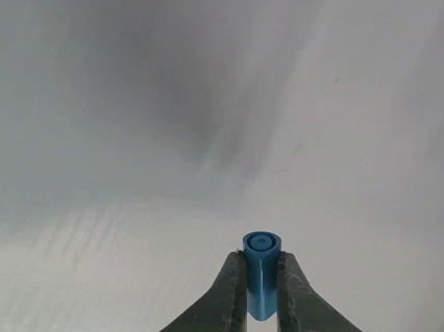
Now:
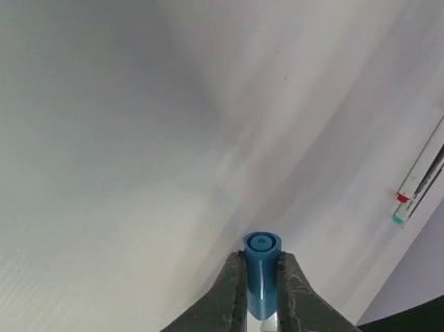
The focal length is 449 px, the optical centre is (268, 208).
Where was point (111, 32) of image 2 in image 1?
[155, 76]
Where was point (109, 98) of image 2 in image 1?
[167, 126]
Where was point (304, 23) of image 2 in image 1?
[349, 23]
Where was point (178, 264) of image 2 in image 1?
hidden
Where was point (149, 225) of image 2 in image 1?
[231, 225]
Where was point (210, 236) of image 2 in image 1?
[298, 232]
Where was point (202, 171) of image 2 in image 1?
[273, 173]
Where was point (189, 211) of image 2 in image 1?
[269, 211]
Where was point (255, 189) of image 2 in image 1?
[339, 185]
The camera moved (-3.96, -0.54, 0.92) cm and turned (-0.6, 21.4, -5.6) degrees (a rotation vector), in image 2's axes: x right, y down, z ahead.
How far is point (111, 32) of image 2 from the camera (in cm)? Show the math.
Same point in image 1: (155, 76)
Lens distortion: small
Without the rotation = (155, 76) rotated by (0.6, -21.4, 5.6) degrees = (-35, 24)
Parallax in x = -35 − 111 = -146 px
Pixels from centre = -35 − 268 = -303 px
Depth = (focal length × move right − pixels from centre × move ahead) / parallax = (449 × (-3.96) − (-303) × 0.92) / (-146) = (-1778.04 − (-278.76)) / (-146) = -1499.28 / (-146) = 10.3 cm
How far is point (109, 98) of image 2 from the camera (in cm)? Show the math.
Same point in image 1: (167, 126)
Lens distortion: small
Without the rotation = (167, 126) rotated by (0.6, -21.4, 5.6) degrees = (-25, 86)
Parallax in x = -25 − 109 = -134 px
Pixels from centre = -25 − 268 = -293 px
Depth = (focal length × move right − pixels from centre × move ahead) / parallax = (449 × (-3.96) − (-293) × 0.92) / (-134) = (-1778.04 − (-269.56)) / (-134) = -1508.48 / (-134) = 11.3 cm
